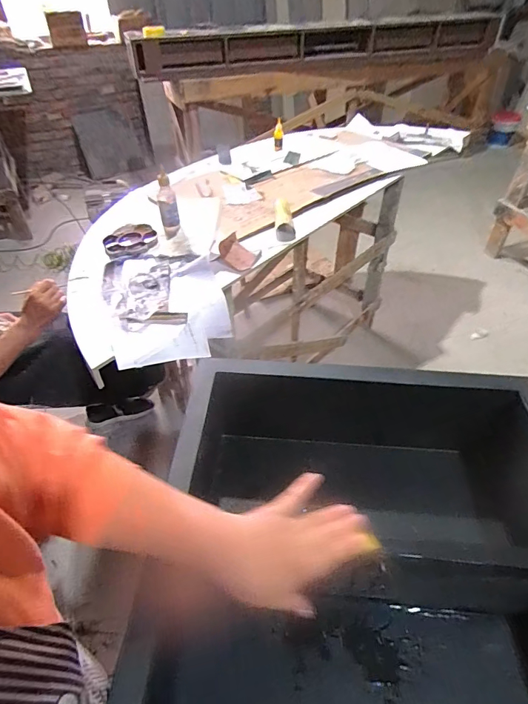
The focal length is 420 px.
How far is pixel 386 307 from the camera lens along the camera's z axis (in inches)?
88.22

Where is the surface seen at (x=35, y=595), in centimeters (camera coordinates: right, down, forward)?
(-15.0, 16.0, 26.8)

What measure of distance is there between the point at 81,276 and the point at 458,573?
1005 mm

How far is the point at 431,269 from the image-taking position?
2.545 meters

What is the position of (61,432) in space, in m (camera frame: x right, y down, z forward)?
(-0.190, 0.075, 0.388)

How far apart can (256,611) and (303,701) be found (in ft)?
0.353

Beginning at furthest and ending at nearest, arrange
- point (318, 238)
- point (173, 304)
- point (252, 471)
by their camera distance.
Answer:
point (318, 238)
point (173, 304)
point (252, 471)

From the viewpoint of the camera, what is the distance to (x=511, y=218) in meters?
2.459

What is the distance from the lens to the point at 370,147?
1.661 metres

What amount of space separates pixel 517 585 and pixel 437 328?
1.870 metres

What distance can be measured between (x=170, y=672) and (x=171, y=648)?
0.024 meters

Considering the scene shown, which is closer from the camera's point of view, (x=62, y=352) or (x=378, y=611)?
(x=378, y=611)

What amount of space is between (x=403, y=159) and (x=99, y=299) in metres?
1.278

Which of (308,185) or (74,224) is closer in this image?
(308,185)

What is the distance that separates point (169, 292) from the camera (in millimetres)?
1023

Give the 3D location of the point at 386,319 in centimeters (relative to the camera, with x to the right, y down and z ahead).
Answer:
(63.0, -17.0, 219.7)

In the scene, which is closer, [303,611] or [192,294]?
[303,611]

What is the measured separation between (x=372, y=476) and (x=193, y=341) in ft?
1.523

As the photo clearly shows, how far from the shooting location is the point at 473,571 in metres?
0.464

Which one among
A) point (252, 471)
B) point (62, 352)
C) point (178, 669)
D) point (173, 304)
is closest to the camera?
point (178, 669)

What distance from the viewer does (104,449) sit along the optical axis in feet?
1.343

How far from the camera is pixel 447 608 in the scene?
542 millimetres

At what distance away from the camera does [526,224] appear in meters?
2.425
